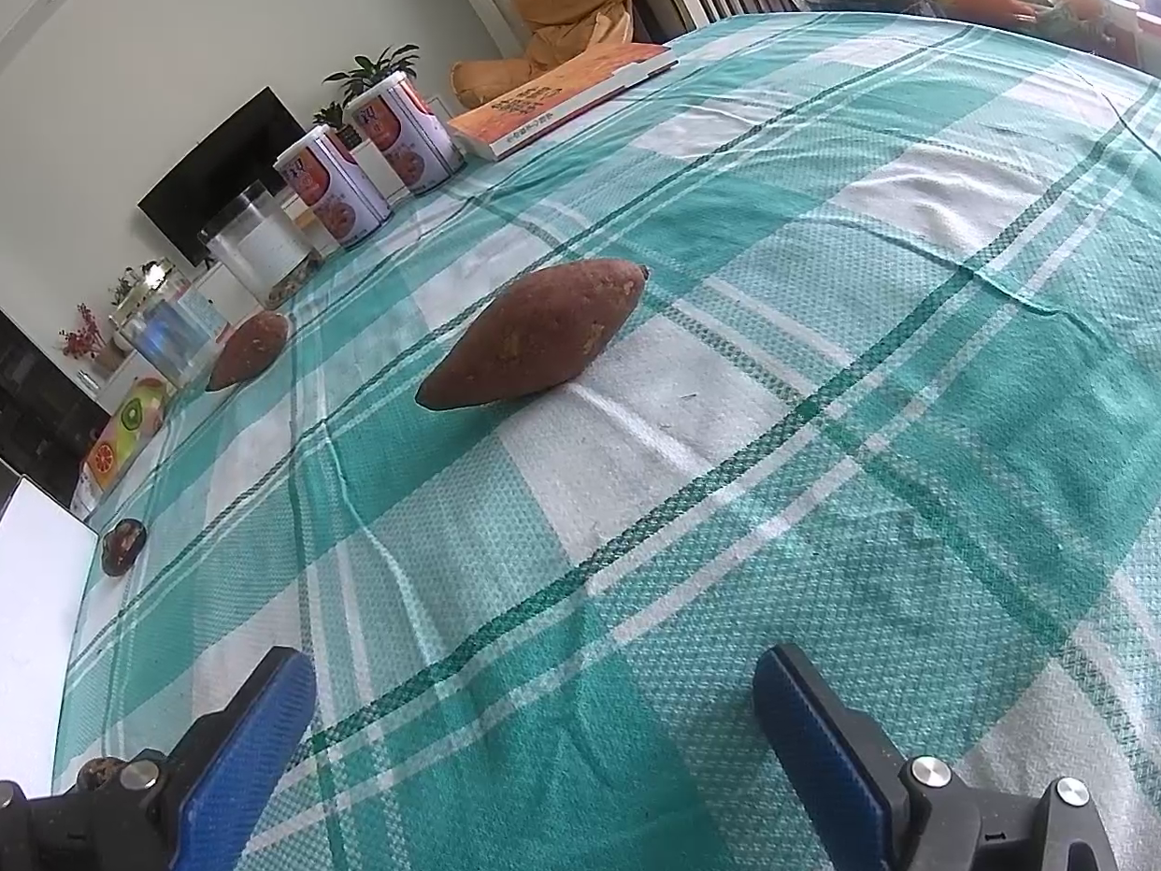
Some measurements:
Can you estimate how long the sweet potato at (534,336) is? ~0.077 m.
